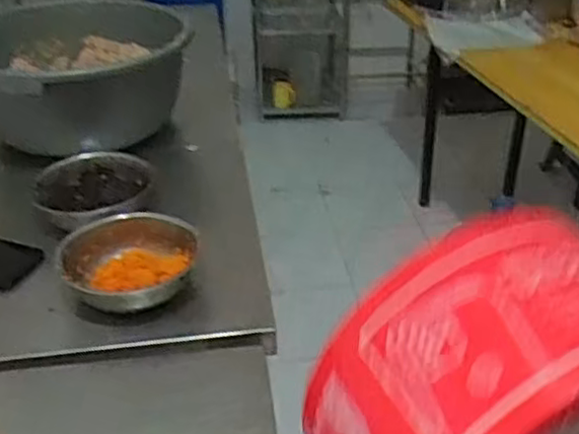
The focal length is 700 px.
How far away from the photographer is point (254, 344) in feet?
2.46

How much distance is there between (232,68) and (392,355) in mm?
2551

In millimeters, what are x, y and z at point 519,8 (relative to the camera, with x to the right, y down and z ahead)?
(603, -546, 1810)

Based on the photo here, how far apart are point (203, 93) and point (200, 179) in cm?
15.1

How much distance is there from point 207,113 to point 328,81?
1582mm

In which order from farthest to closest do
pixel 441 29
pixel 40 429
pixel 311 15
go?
pixel 311 15 → pixel 441 29 → pixel 40 429

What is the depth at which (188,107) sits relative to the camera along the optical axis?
118.1 cm

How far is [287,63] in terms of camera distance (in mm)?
2744

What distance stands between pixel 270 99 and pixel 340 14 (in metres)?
0.43

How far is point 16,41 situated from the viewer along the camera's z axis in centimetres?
118.9

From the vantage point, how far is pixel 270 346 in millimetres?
761

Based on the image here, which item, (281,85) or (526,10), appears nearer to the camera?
(526,10)

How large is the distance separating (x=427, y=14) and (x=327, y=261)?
2.473 feet

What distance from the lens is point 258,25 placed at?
2619 mm

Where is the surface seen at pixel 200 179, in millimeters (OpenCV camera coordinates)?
(-157, -66, 1251)

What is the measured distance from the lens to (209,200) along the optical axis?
1.28m

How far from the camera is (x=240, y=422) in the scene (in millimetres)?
658

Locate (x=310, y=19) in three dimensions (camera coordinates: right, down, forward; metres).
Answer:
(0.078, -0.724, 2.570)

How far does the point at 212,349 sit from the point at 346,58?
7.208ft

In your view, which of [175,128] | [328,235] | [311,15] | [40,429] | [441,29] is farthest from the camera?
[311,15]

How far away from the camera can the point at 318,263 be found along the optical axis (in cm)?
206.5

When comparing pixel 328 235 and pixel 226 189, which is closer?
pixel 226 189

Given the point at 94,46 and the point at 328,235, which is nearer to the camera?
the point at 94,46
